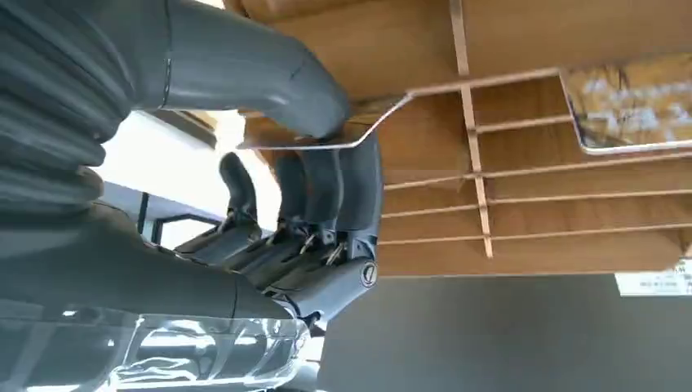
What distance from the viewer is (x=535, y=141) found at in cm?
15.9

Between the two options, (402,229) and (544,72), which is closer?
(544,72)

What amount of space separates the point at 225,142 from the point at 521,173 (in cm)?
26.9

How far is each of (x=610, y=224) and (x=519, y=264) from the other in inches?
1.98

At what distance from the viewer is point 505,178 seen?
0.580 ft

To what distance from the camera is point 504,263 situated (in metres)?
0.208

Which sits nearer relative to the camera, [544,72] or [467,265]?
[544,72]

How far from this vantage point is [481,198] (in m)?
0.174

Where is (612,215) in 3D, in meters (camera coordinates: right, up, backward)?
(0.132, -0.008, -0.174)

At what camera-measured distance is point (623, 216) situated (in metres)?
0.172

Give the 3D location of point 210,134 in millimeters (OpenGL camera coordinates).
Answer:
(-122, 58, -315)

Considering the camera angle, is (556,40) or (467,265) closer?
(556,40)

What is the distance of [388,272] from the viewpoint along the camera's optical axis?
9.42 inches

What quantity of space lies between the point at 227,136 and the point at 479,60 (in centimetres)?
25.7

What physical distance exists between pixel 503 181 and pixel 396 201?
0.188ft

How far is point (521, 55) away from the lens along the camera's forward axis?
0.405 ft

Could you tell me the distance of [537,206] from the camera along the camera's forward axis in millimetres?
188

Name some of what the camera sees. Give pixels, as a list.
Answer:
- thin card (372,114)
